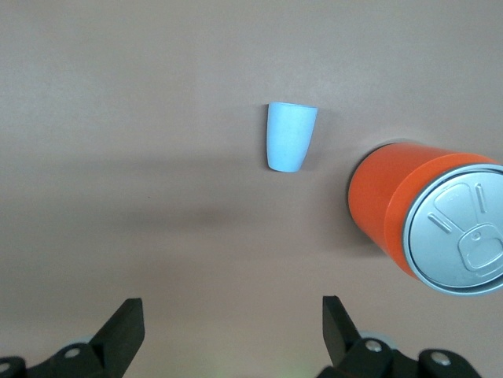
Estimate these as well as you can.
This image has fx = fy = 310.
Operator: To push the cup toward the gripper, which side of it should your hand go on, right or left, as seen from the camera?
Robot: right
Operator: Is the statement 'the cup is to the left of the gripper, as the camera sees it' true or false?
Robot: false
